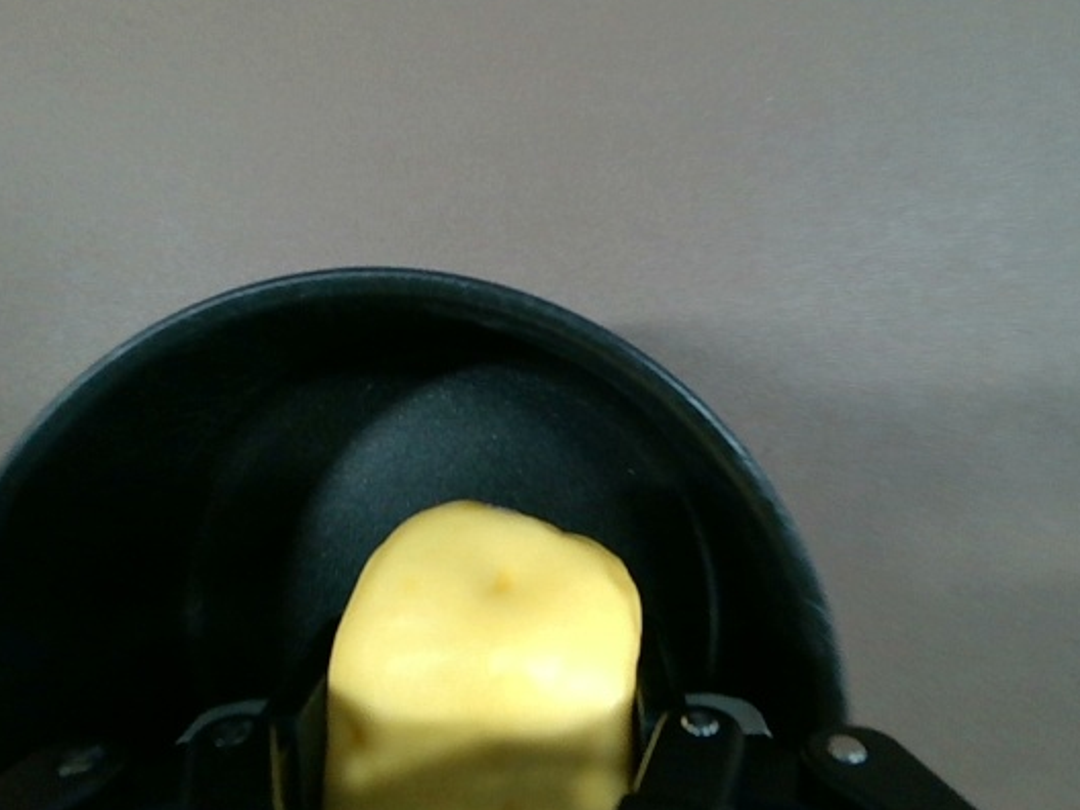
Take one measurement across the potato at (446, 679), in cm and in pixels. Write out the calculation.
Real span ≈ 4.3 cm
Edge pixels: (330, 674), (633, 687)
Span in pixels = sqrt((633 - 330)^2 + (687 - 674)^2) = 303 px
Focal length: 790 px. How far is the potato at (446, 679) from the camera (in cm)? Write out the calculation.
Distance = focal length * real span / span in pixels = 790 * 4.3 / 303 = 11.2 cm
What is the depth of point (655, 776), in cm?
9.7
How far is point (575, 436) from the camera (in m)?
0.173
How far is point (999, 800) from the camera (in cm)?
21.4
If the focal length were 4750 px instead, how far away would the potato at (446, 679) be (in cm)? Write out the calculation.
Distance = focal length * real span / span in pixels = 4750 * 4.3 / 303 = 67.4 cm
